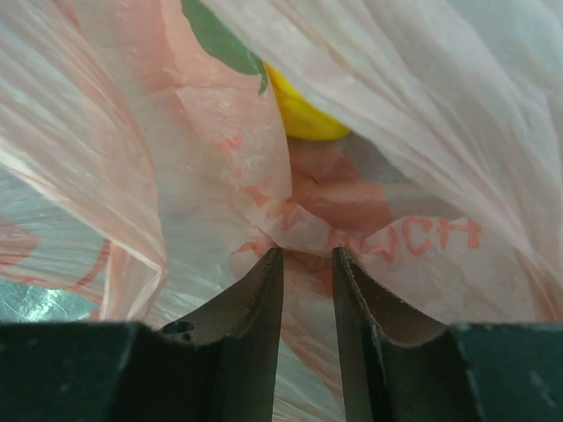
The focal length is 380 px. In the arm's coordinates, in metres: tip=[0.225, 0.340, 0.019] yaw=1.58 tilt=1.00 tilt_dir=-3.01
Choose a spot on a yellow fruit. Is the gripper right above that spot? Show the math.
Yellow fruit: pixel (309, 125)
Where the gripper would land: (308, 256)
Offset right in the image ≈ 0.003 m
Offset up in the image ≈ 0.049 m
Image right, in the arm's axes = (cos(yaw), sin(yaw)) = (cos(1.58), sin(1.58)) = (-0.009, 1.000)
Image up, in the arm's axes = (-sin(yaw), cos(yaw)) = (-1.000, -0.009)
Move = offset right × image right + offset up × image up = 0.003 × (-0.009, 1.000) + 0.049 × (-1.000, -0.009) = (-0.049, 0.003) m
Goal = tip + move = (0.225, 0.340) + (-0.049, 0.003) = (0.176, 0.343) m
Length of the move = √((-0.049)² + 0.003²) = 0.049 m
Lined up (within 0.02 m)? 0.049 ≥ 0.02, so no
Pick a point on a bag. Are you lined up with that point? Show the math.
Bag: pixel (560, 156)
Where the gripper would land: (308, 256)
Offset right in the image ≈ 0.095 m
Offset up in the image ≈ 0.037 m
Image right, in the arm's axes = (cos(yaw), sin(yaw)) = (cos(1.58), sin(1.58)) = (-0.009, 1.000)
Image up, in the arm's axes = (-sin(yaw), cos(yaw)) = (-1.000, -0.009)
Move = offset right × image right + offset up × image up = 0.095 × (-0.009, 1.000) + 0.037 × (-1.000, -0.009) = (-0.038, 0.095) m
Goal = tip + move = (0.225, 0.340) + (-0.038, 0.095) = (0.187, 0.435) m
Length of the move = √((-0.038)² + 0.095²) = 0.102 m
Lined up (within 0.02 m)? 0.102 ≥ 0.02, so no
